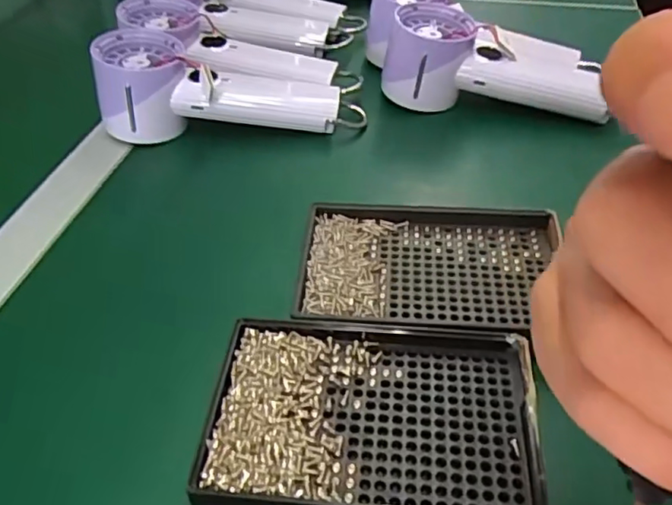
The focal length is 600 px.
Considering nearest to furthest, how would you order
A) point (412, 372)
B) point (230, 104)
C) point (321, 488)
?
1. point (321, 488)
2. point (412, 372)
3. point (230, 104)

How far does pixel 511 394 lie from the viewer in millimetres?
272

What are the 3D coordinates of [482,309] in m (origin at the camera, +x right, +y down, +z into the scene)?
(0.075, 0.029, 0.311)

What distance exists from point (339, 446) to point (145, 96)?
0.294 metres

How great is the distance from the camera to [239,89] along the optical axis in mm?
445

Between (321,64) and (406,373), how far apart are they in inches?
11.82

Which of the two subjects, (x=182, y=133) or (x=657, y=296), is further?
(x=182, y=133)

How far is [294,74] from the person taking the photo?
0.471 meters

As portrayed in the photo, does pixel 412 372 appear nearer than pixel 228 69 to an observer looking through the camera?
Yes

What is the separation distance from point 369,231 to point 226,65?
0.206 m

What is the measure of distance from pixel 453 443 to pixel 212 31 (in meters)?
0.394

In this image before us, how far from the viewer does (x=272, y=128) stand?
0.457 meters

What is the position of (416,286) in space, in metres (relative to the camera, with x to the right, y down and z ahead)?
(0.043, 0.018, 0.324)

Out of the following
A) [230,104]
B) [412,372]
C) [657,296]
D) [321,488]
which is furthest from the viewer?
[230,104]

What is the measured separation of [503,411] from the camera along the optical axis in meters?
0.265

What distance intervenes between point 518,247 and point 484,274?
31 mm

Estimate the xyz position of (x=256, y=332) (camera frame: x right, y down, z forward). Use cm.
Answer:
(-3.9, 3.9, 29.4)

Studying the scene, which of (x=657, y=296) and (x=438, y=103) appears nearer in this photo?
(x=657, y=296)

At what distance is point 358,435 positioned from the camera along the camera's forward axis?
259 millimetres

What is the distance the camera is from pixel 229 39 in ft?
1.626

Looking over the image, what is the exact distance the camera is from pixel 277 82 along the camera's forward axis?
18.07 inches

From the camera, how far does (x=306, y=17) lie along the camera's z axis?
0.557 m

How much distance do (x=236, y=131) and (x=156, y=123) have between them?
58mm
